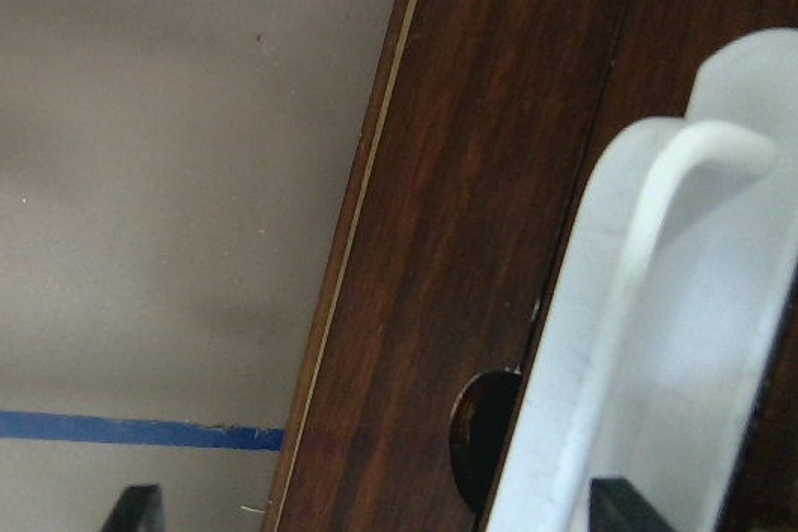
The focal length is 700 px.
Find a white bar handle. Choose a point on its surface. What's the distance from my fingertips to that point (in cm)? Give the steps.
Where the fingertips would meet: at (371, 497), depth ≈ 16.0 cm
White bar handle: at (663, 329), depth ≈ 12.8 cm
Forward = object depth - fingertip depth = 12.8 - 16.0 = -3.2 cm
Right of the fingertips ≈ 5.1 cm
Down from the fingertips ≈ -4.3 cm
Total distance = sqrt(forward^2 + right^2 + down^2) = sqrt((-3.2)^2 + 5.1^2 + (-4.3)^2) = 7.4 cm
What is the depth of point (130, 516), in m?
0.13
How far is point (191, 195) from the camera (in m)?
0.25
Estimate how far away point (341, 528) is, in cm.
24.1
